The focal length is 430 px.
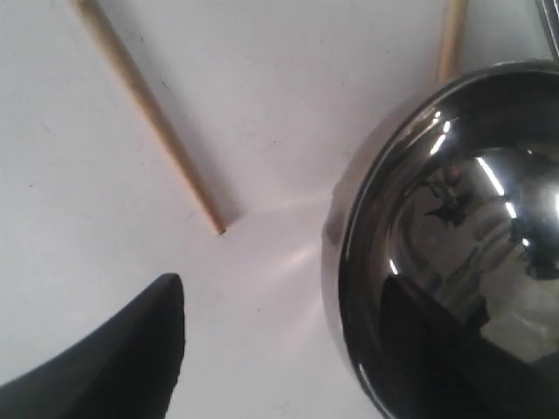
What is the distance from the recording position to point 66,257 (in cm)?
15.5

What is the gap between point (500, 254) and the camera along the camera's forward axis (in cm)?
14.8

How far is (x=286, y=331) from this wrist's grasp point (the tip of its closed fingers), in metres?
0.059

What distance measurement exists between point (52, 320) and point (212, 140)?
8.6 centimetres

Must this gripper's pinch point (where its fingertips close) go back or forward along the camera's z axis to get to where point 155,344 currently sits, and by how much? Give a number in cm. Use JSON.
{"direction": "back", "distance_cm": 2.5}

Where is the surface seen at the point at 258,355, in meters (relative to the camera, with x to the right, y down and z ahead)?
(-0.008, 0.066, 0.171)

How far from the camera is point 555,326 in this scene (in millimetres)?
148

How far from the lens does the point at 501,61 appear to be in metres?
0.189

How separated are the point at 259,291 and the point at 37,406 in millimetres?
112

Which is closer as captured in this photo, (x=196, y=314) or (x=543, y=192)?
(x=543, y=192)

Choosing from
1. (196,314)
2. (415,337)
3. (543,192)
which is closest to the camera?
(415,337)

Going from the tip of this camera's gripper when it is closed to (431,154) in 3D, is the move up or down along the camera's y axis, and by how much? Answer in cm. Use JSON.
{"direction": "up", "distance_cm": 4.3}

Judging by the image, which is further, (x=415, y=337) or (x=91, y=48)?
(x=91, y=48)

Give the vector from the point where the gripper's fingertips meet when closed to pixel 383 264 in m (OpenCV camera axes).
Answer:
(0.032, -0.008, 0.018)

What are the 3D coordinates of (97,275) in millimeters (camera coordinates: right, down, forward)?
(-66, 31, 158)

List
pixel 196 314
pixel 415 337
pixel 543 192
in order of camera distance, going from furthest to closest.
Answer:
pixel 196 314, pixel 543 192, pixel 415 337

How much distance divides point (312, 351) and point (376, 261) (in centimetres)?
6.2

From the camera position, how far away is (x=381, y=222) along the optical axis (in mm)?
135

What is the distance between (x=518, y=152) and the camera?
13.9 centimetres

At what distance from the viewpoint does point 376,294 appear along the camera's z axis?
0.134 m

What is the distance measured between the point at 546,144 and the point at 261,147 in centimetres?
9.6

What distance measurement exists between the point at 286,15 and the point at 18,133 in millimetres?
106

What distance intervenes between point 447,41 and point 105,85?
5.48 inches

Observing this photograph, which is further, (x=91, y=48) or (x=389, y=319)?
(x=91, y=48)

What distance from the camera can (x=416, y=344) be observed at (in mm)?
93

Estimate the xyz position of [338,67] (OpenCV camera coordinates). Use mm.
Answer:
(24, -50, 174)

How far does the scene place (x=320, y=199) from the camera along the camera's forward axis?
0.175 metres
